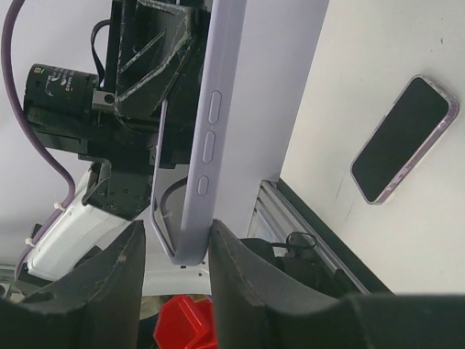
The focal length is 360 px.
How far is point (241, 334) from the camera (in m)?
0.061
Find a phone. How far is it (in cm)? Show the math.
Position in the image: (424, 109)
Endpoints: (362, 193), (440, 88)
Size in the image = √((440 - 362)² + (193 - 88)²) = 131 px
Actual size ≈ 14.9 cm
Depth = focal length · actual size / size in the image = 360 · 14.9 / 131 = 40.9 cm
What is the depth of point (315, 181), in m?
0.602
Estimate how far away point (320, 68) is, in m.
0.631
